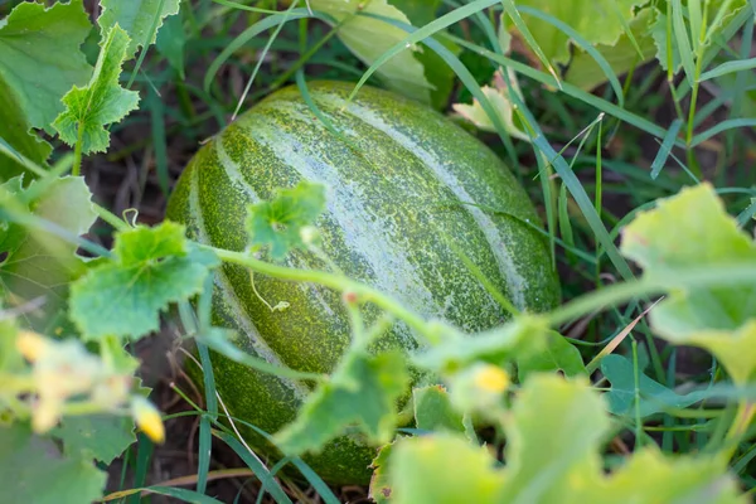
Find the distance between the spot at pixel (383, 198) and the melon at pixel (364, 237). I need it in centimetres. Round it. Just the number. 3
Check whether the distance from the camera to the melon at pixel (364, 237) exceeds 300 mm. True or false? True
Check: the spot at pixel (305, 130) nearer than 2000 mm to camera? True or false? True
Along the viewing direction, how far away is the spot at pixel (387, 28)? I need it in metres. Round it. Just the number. 0.79
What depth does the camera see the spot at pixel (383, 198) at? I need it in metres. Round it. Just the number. 0.70
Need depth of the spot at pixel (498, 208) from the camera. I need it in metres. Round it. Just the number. 0.73
